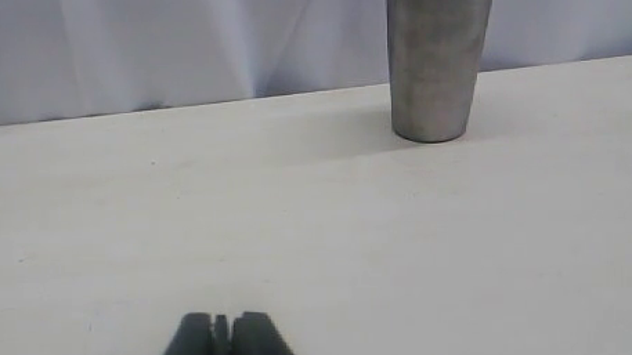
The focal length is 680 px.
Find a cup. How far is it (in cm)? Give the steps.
Pixel: (437, 39)
Edge pixels: (388, 44), (485, 39)
Span in pixels = √((485 - 388)² + (44 - 39)²) = 97 px
Physical span ≈ 7.2 cm
Depth = focal length × physical span / span in pixels = 680 × 7.2 / 97 = 50.5 cm
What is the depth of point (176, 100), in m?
0.674
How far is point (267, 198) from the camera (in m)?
0.520
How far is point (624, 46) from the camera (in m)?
0.690
